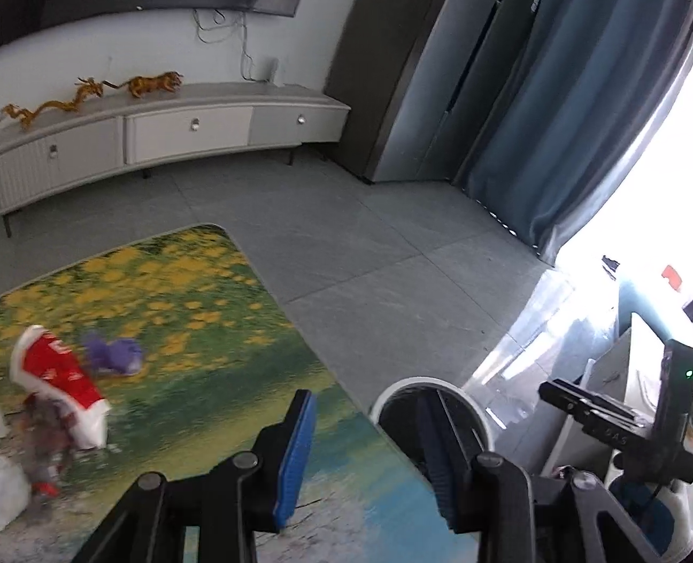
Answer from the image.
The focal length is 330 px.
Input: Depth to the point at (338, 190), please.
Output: Maybe 1.643 m.
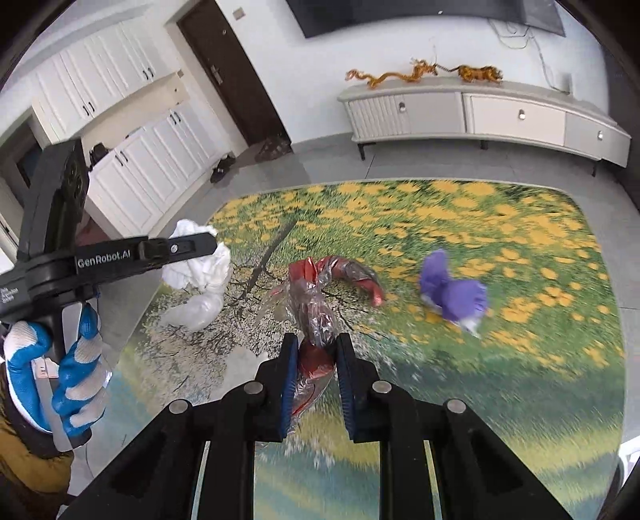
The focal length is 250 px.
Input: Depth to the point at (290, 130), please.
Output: Maybe 1.594 m.
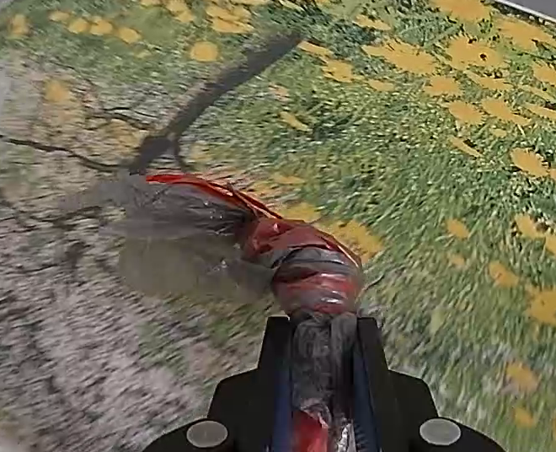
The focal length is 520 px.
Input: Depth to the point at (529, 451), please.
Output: Maybe 0.119 m.
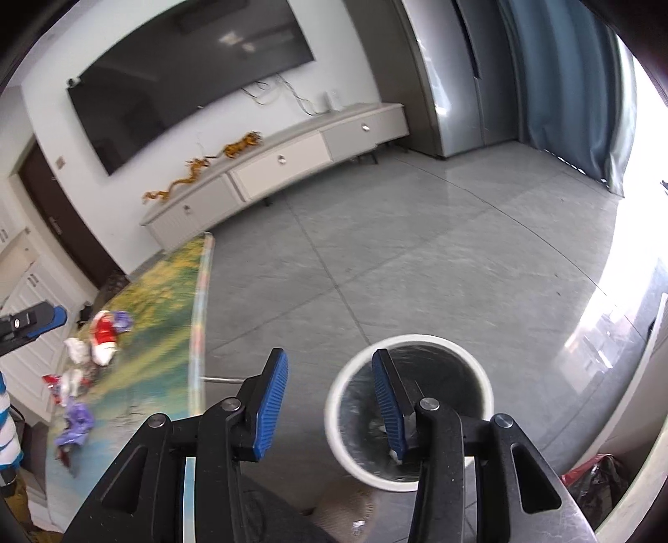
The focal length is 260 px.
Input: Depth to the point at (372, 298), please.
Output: Maybe 0.825 m.
